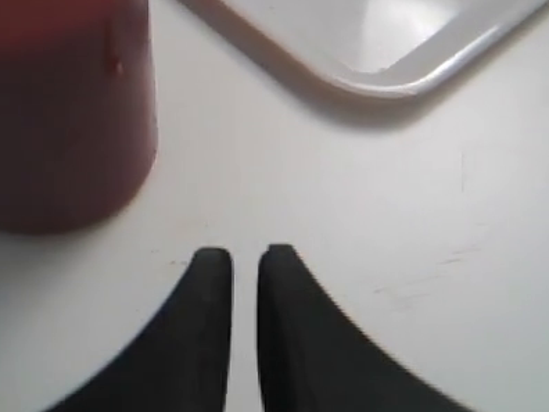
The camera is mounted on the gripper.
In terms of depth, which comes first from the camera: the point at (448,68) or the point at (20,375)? The point at (20,375)
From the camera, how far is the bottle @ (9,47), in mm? About 130 millimeters
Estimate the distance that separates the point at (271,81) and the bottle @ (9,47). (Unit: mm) About 121 millimeters
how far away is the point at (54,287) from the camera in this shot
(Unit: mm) About 189 millimeters
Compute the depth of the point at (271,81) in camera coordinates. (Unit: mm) About 239 millimeters
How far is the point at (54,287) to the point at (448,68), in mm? About 156 millimeters
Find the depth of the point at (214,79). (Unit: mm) About 236 millimeters
